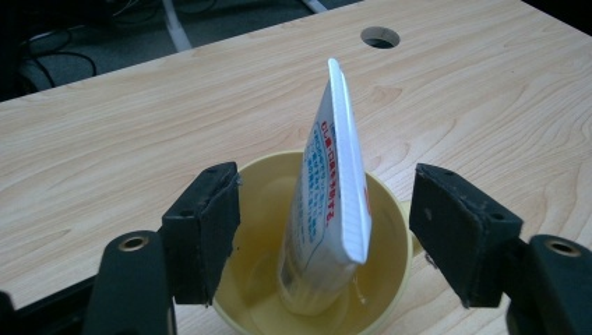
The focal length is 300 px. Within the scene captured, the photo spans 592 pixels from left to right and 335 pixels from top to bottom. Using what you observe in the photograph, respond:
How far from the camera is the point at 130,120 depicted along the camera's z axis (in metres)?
0.291

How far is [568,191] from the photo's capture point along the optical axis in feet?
0.847

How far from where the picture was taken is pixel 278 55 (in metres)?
0.357

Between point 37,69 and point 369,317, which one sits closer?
point 369,317

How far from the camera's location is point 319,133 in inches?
3.75

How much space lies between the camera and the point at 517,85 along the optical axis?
0.336 meters

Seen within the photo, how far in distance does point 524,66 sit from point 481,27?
0.086 meters

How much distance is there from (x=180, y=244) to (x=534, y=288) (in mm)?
74

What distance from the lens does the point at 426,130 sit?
29.4 cm

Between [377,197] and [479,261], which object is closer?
[479,261]

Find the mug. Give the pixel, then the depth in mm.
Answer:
(387,210), 139 mm

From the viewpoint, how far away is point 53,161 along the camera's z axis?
26.1 centimetres

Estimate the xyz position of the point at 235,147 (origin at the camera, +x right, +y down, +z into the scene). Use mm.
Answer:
(-56, -19, 276)

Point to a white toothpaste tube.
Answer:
[333,189]

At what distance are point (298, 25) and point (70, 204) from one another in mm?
321

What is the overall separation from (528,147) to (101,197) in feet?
1.255

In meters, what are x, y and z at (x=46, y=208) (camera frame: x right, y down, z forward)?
(-0.196, 0.032, 0.235)

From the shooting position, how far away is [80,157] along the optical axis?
10.41 inches

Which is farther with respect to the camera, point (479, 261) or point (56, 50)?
point (56, 50)
